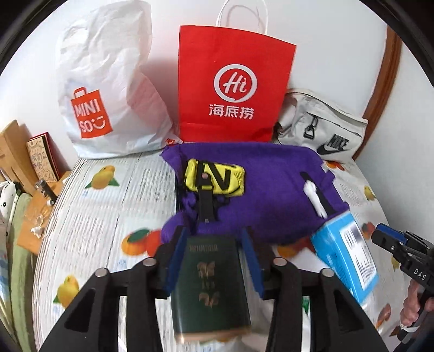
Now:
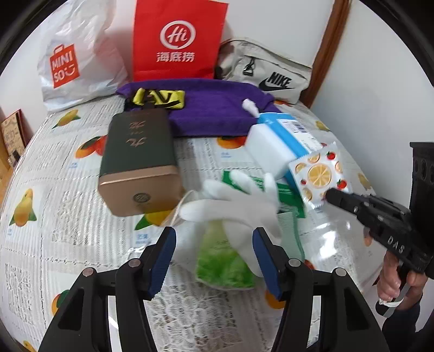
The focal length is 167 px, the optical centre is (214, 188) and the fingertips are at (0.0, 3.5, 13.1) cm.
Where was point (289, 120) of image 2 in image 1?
[349, 227]
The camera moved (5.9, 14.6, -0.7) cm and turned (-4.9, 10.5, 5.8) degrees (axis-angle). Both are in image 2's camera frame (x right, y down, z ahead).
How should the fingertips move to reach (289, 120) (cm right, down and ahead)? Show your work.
Match in image 1: (349, 227)
Lens distortion: too large to triangulate
Depth ≈ 25.9 cm
Right of the camera ≈ 13.5 cm
Down from the camera ≈ -12.1 cm
From the fingertips = (right, down, depth) - fingertips = (13.5, -12.1, 25.9) - (0.0, 3.5, 13.1) = (13.5, -15.6, 12.8) cm
Between the fingers? no
